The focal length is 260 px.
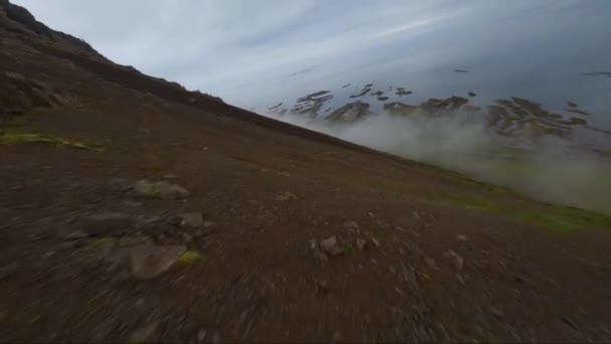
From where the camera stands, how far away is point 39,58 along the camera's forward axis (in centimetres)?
3694

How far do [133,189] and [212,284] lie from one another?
4590mm

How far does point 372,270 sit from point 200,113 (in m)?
39.6

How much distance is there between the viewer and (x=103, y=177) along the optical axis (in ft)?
26.2

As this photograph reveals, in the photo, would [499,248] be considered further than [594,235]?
No

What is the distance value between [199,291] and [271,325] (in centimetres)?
121

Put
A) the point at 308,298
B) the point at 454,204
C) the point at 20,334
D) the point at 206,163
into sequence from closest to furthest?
1. the point at 20,334
2. the point at 308,298
3. the point at 206,163
4. the point at 454,204

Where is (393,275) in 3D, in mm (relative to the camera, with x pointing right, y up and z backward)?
(1820, -2132, -5367)

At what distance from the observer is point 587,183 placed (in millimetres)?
67812

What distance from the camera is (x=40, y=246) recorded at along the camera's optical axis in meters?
4.28

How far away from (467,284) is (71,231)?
25.8ft

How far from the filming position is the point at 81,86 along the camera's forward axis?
30.9m

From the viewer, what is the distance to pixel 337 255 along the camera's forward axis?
5785mm

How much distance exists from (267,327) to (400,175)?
36.2 m

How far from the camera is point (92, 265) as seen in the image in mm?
3971

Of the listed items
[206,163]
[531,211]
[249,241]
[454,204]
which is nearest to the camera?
[249,241]

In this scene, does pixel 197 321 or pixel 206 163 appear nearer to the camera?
pixel 197 321

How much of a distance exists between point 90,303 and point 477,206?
2746cm

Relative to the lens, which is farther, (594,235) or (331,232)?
(594,235)

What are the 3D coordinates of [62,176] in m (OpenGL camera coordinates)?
(-6.95, -0.13, -7.43)

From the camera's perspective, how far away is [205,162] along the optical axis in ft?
42.9

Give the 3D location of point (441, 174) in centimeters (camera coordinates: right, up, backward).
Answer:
(2998, -55, -5709)

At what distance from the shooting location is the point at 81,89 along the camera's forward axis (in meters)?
29.7
